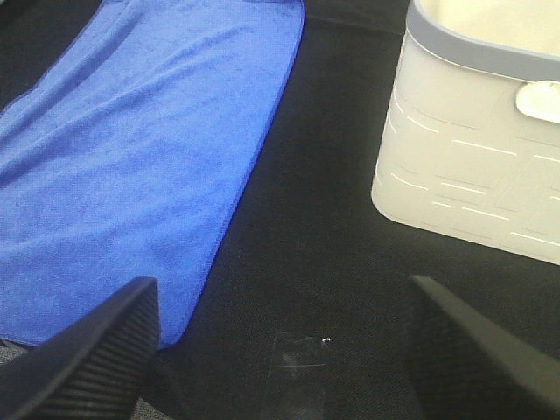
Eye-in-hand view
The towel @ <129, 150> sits 15.5 in from the gripper's fingertips.
